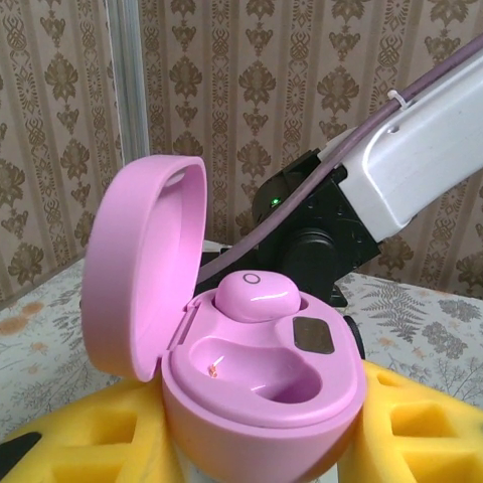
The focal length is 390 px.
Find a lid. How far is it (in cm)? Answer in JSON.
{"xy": [128, 221], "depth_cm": 6.0}
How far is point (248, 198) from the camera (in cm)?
78.3
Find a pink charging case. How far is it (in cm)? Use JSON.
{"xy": [258, 361], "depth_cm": 8.2}
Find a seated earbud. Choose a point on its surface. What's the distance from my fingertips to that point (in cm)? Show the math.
Where the fingertips would meet: pixel (261, 385), depth ~ 9.4 cm
Seated earbud: pixel (249, 297), depth ~ 9.0 cm
Forward = object depth - fingertip depth = 9.0 - 9.4 = -0.4 cm
Right of the fingertips ~ -0.3 cm
Down from the fingertips ~ -2.2 cm
Straight-line distance = sqrt(forward**2 + right**2 + down**2) = sqrt((-0.4)**2 + (-0.3)**2 + (-2.2)**2) = 2.3 cm
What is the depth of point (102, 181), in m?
0.768
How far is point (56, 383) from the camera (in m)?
0.449
